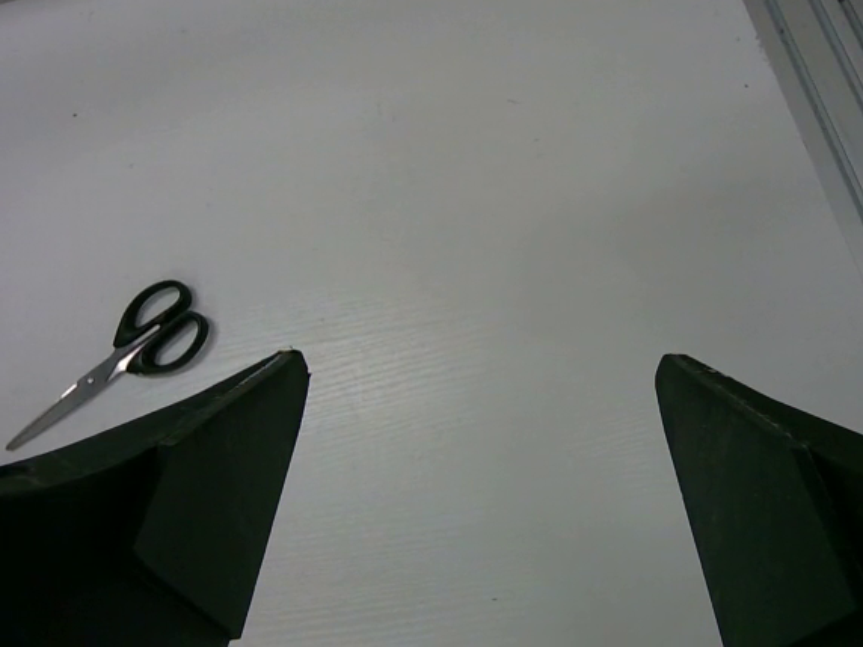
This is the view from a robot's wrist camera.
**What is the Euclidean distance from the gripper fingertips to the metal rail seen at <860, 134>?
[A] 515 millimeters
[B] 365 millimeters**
B

